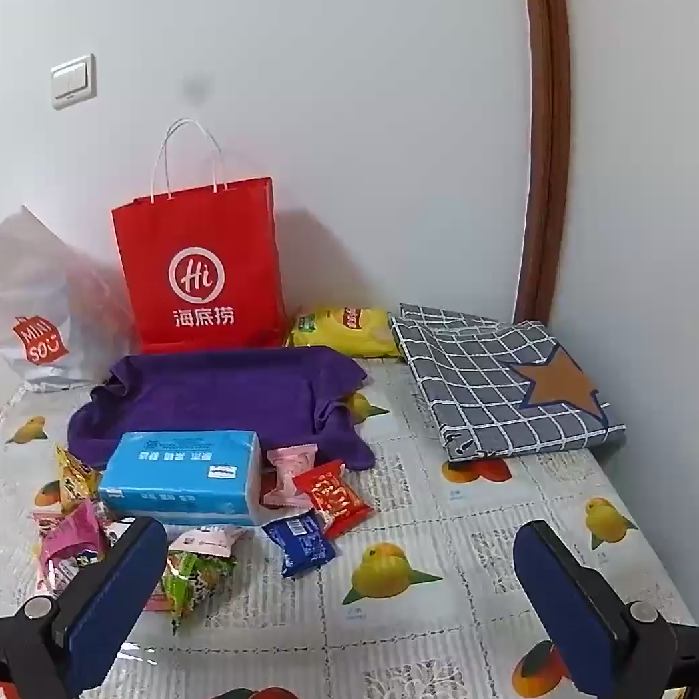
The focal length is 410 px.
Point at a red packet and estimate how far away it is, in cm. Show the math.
Pixel: (341, 506)
Endpoints: (315, 467), (352, 527)
Size in pixels = sqrt((352 - 315)^2 + (527 - 467)^2) = 70 px
True size: about 7.0 cm
Depth = focal length * true size / size in pixels = 410 * 7.0 / 70 = 41.0 cm
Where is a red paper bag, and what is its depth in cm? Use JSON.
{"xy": [197, 253], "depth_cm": 51.2}
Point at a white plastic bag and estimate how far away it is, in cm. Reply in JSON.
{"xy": [56, 316], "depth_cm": 49.6}
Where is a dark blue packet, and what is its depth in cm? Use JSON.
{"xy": [297, 536], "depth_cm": 35.6}
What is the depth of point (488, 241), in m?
0.670
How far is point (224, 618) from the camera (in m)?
0.298
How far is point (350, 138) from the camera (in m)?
0.553
